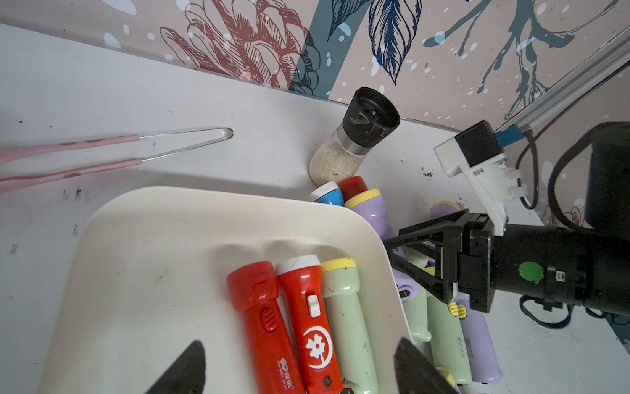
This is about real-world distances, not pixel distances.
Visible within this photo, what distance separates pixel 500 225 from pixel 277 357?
0.215 metres

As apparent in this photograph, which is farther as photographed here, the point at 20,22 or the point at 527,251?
the point at 20,22

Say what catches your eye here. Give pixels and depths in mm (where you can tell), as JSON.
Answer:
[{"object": "tray", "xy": [123, 234]}, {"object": "grinder", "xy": [354, 146], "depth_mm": 316}]

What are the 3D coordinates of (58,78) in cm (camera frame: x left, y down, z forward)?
(29.6, -12.7, 27.9)

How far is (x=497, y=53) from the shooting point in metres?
0.568

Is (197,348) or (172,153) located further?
(172,153)

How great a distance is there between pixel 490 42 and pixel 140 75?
63.4 centimetres

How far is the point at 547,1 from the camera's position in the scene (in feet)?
1.644

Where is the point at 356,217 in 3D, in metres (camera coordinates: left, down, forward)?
(-0.043, 0.020, 0.271)

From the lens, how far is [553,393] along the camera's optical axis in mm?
381

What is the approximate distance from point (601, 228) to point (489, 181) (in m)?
0.073

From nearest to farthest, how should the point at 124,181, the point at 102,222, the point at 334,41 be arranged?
the point at 102,222
the point at 124,181
the point at 334,41

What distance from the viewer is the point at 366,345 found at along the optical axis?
0.245 m

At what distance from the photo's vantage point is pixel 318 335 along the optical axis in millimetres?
229

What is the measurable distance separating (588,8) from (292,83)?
577mm

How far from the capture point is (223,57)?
1.382 feet

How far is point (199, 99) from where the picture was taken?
35.9 centimetres

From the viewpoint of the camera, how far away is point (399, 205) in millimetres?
440
